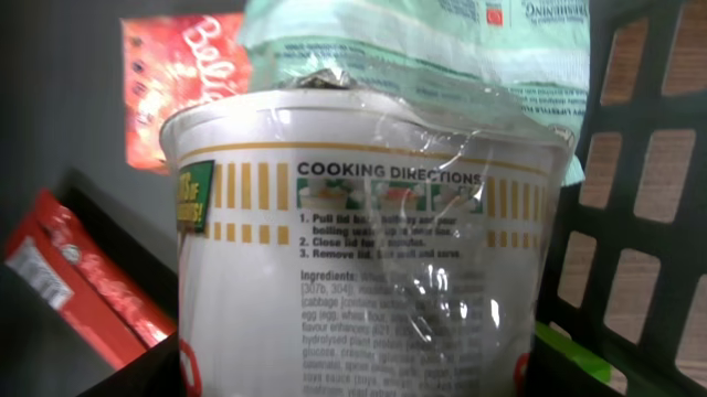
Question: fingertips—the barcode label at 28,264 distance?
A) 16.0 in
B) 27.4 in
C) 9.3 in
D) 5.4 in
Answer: D)

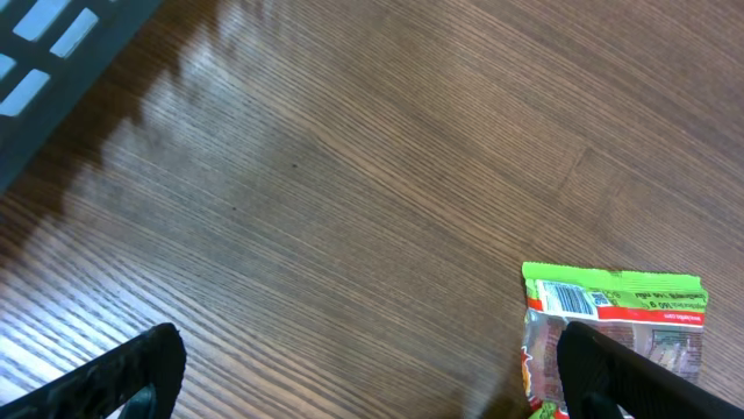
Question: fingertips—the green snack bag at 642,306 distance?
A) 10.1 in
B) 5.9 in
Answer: A)

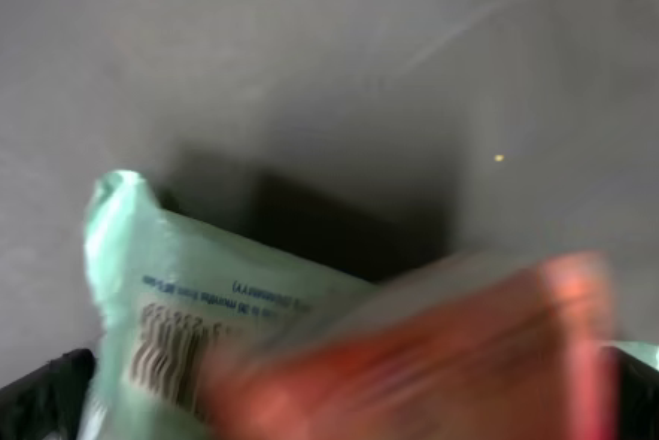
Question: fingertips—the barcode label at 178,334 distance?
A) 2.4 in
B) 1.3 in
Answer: B)

